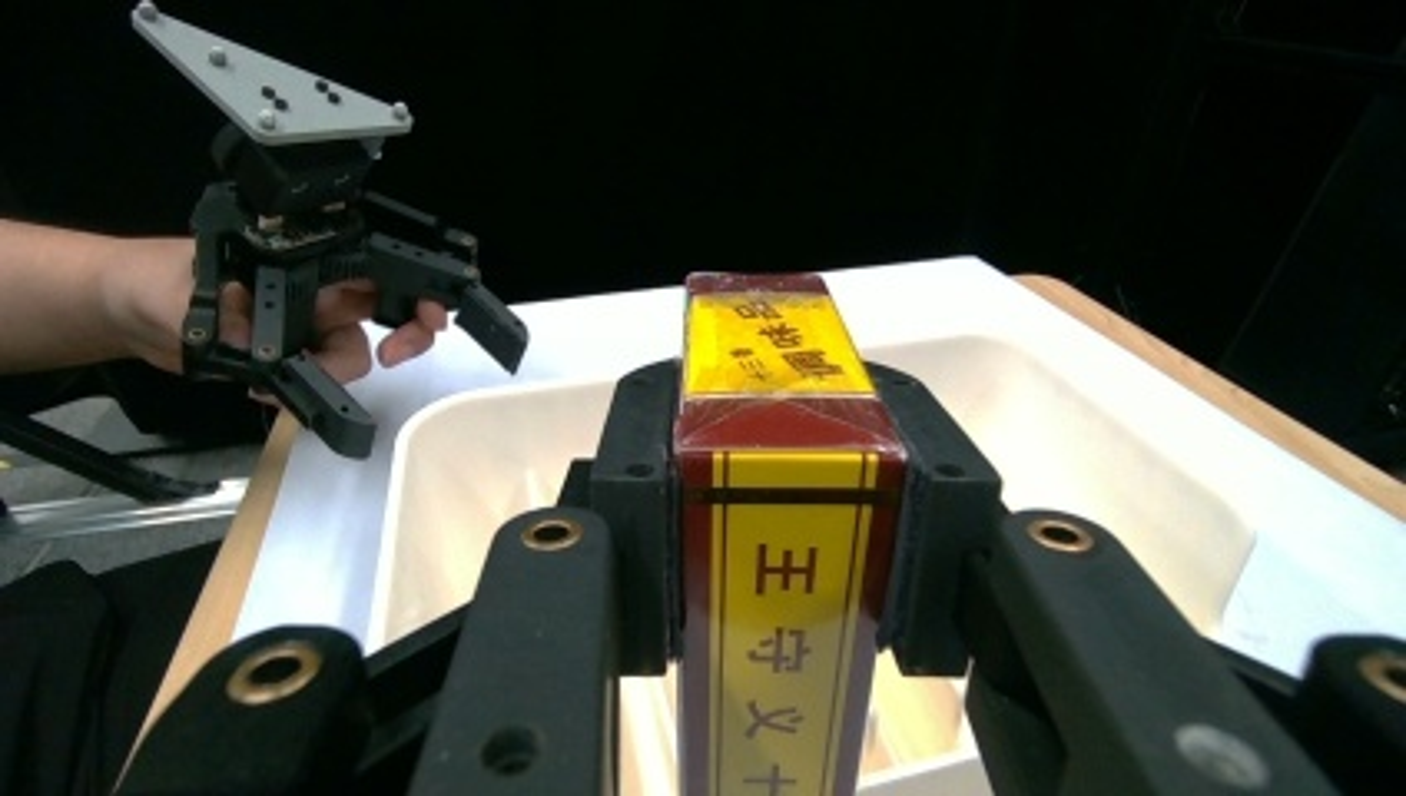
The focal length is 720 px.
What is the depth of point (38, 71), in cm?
87.0
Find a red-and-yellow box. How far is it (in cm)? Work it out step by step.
Pixel: (787, 449)
Endpoints: (684, 533), (893, 533)
Span in the image = 893 − 684 = 209 px
Real span ≈ 2.4 cm
Distance = focal length × real span / span in the image = 720 × 2.4 / 209 = 8.3 cm
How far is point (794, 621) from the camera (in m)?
0.087
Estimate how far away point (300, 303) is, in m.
0.277
